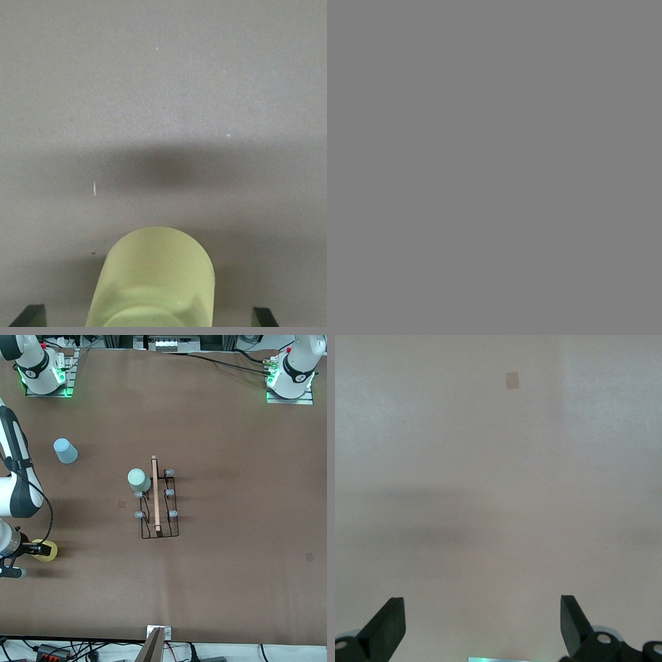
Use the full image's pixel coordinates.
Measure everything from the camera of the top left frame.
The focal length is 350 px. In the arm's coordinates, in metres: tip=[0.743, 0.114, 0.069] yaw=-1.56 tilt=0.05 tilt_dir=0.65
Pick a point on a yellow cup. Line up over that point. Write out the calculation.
Yellow cup: at (149, 322)
Going straight down, the gripper lands at: (152, 315)
Offset right in the image ≈ 0.000 m
Offset up in the image ≈ 0.004 m
Image right, in the arm's axes = (cos(yaw), sin(yaw)) = (cos(-1.56), sin(-1.56)) = (0.011, -1.000)
Image up, in the arm's axes = (-sin(yaw), cos(yaw)) = (1.000, 0.011)
Move = offset right * image right + offset up * image up = 0.000 * (0.011, -1.000) + 0.004 * (1.000, 0.011) = (0.004, 0.000) m
Target = tip + move = (0.743, 0.114) + (0.004, 0.000) = (0.747, 0.114) m
Distance to move = sqrt(0.004^2 + 0.000^2) = 0.004 m
Lined up to begin with (within 0.02 m)? 0.004 < 0.02, so yes
